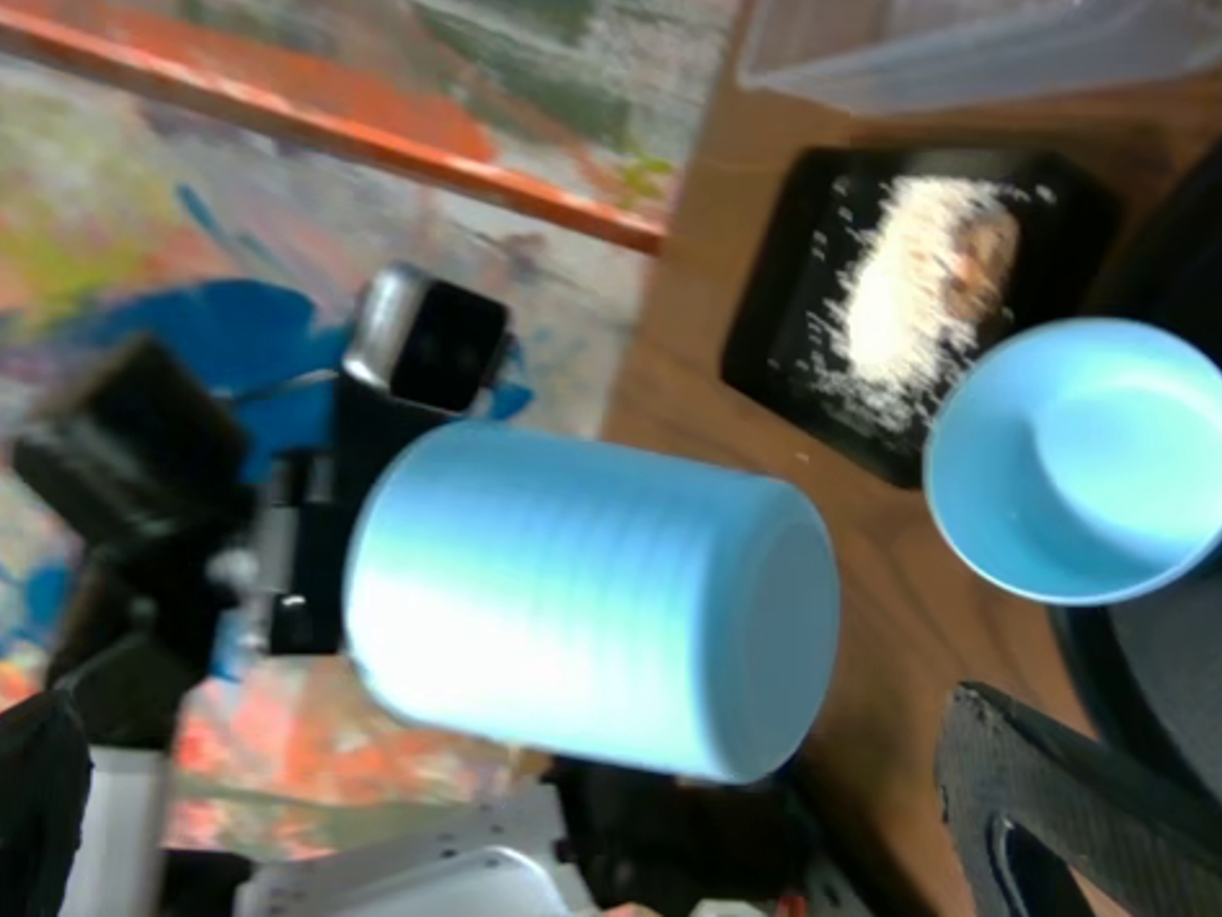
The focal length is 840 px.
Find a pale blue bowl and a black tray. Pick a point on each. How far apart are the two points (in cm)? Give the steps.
Pale blue bowl: at (1091, 443), depth ≈ 37.7 cm
Black tray: at (838, 182), depth ≈ 62.7 cm
Difference across the image ≈ 19.8 cm
Depth difference = 62.7 - 37.7 = 25.0 cm
Total distance = √(difference across the image² + depth difference²) = √(19.8² + 25.0²) = 31.9 cm
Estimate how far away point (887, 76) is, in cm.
49.6
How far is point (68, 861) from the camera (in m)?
0.090
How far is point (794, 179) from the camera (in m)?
0.637
